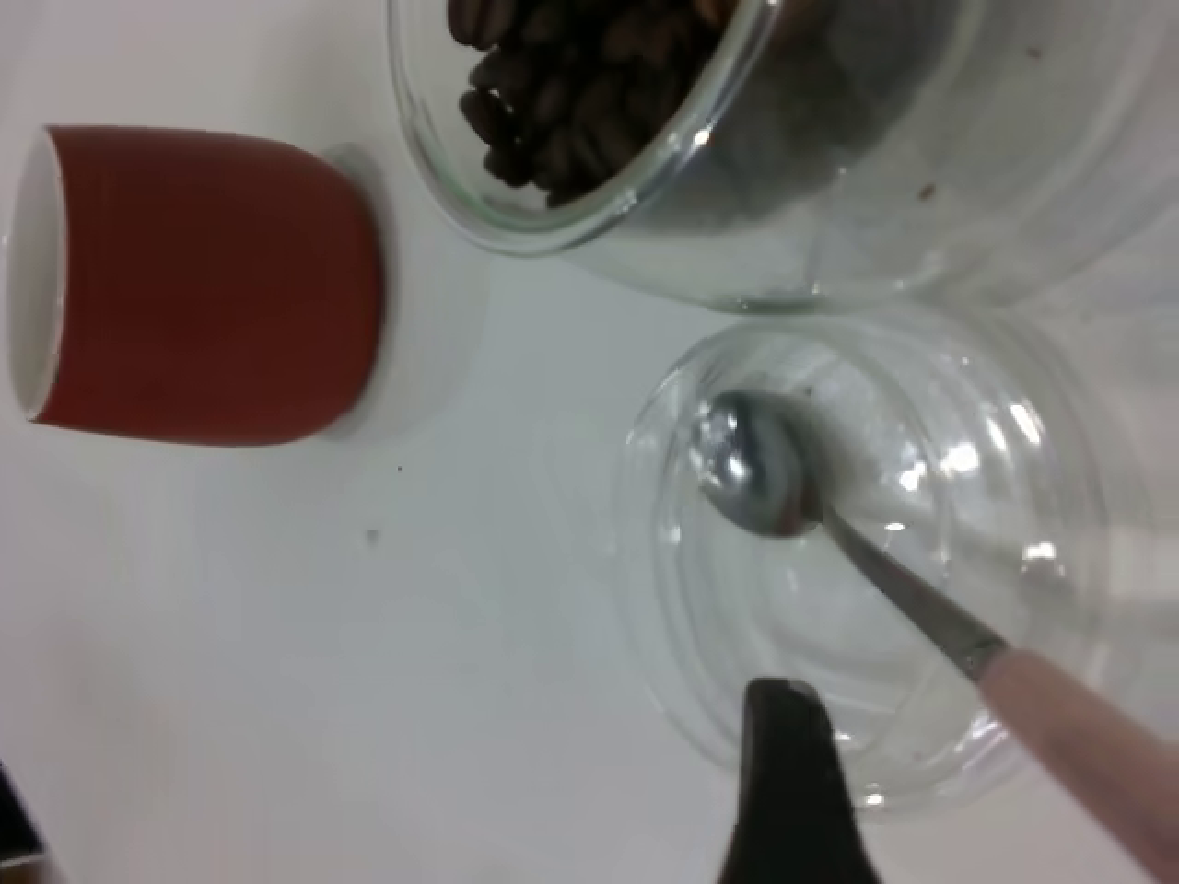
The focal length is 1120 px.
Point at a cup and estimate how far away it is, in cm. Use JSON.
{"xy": [194, 275], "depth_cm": 29.4}
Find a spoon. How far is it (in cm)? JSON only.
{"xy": [759, 459], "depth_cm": 21.0}
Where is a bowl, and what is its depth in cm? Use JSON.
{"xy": [853, 164], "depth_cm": 19.1}
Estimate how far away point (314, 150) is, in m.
0.376
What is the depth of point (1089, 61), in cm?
16.1
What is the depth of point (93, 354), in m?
0.283
